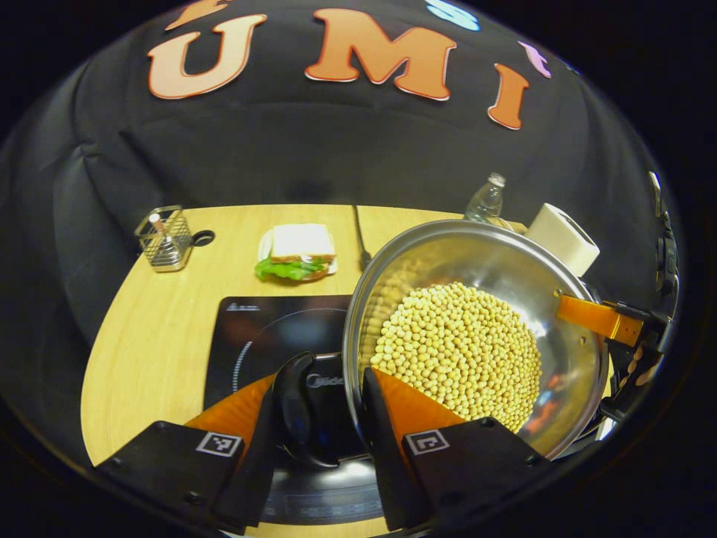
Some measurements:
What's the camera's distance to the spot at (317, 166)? 0.541 m
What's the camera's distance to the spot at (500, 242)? 0.224 m
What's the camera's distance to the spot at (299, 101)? 0.394 m
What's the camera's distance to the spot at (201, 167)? 0.477 m
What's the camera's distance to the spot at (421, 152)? 0.530 m
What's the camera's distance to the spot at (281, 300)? 0.288 m
